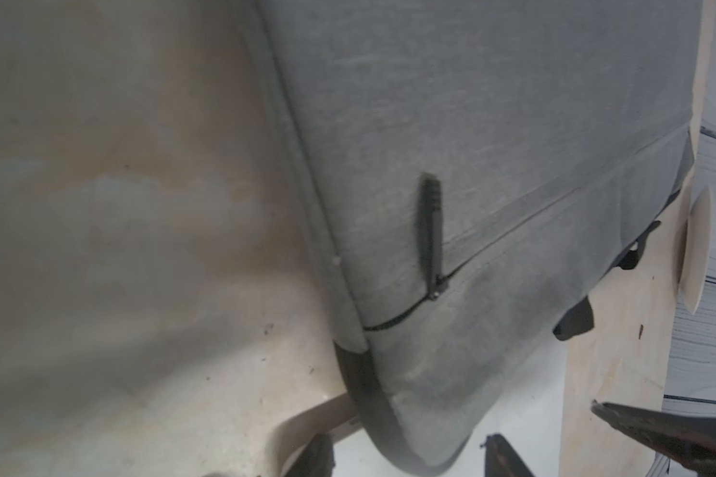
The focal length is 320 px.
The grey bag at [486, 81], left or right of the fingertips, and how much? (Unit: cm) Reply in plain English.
From here, 2.9 cm right.
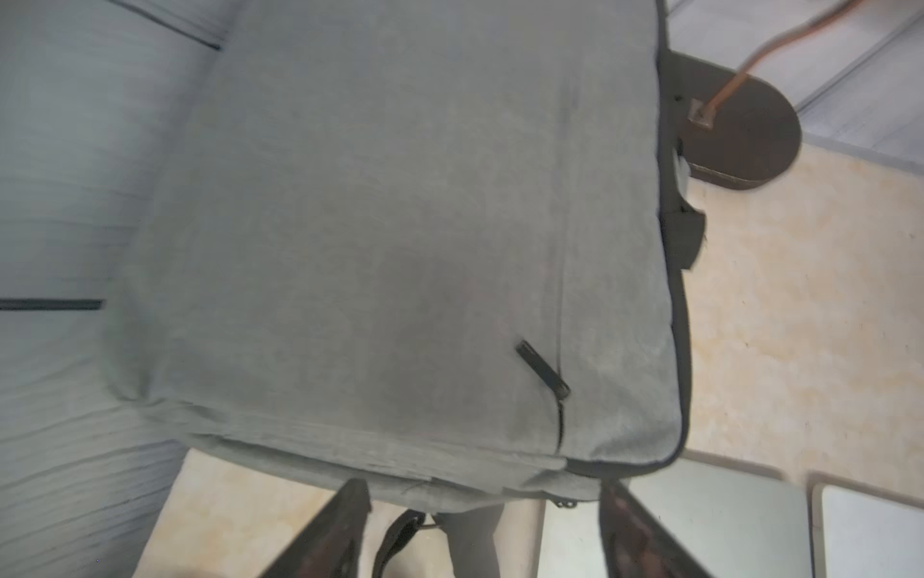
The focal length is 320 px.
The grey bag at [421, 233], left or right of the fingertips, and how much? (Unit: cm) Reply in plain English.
From here, 2.7 cm left.
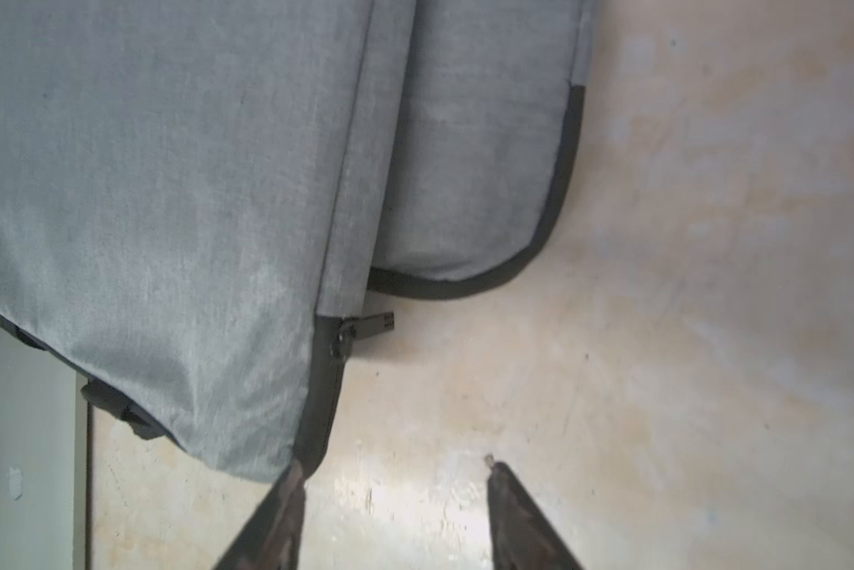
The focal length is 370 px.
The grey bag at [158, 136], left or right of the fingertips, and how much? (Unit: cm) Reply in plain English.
From here, 10.0 cm left.
